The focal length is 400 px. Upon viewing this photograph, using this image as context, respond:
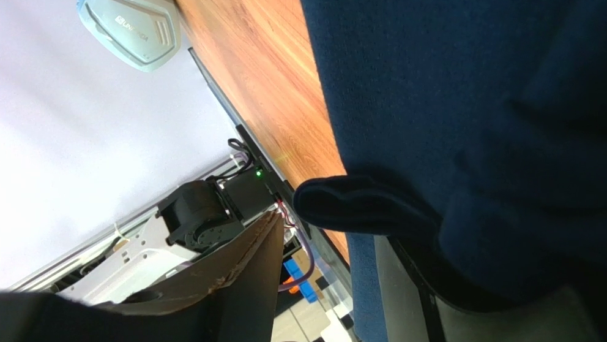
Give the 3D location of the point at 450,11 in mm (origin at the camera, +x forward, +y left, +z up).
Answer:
(59, -23, 25)

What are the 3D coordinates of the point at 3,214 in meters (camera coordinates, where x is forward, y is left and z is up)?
(0.749, 0.543, -0.079)

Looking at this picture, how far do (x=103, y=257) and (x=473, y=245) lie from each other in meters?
0.962

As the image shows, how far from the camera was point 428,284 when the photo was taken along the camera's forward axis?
7.7 centimetres

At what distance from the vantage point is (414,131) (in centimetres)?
8.8

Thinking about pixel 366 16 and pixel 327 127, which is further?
pixel 327 127

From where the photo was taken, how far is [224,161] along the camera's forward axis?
0.929 meters

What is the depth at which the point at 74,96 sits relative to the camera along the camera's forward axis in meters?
0.672

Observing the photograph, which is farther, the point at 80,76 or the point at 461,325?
the point at 80,76

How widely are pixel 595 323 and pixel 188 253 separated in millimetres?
533

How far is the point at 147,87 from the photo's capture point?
0.725 metres

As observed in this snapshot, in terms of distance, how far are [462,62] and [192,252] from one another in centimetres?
51.1

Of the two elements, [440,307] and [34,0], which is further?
[34,0]

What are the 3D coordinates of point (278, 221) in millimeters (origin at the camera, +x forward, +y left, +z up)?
(138, 8, -18)

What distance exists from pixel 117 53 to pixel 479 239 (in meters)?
0.470

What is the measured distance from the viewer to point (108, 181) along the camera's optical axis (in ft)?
2.669

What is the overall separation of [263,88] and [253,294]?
0.566ft

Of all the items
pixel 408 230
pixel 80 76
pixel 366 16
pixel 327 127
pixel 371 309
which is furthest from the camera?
pixel 80 76

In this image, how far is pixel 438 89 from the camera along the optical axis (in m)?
0.073

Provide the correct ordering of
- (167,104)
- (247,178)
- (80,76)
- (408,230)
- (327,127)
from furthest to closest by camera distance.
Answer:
(167,104), (80,76), (247,178), (327,127), (408,230)

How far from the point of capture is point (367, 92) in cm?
9.6

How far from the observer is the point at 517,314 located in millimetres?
41

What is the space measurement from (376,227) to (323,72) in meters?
0.048
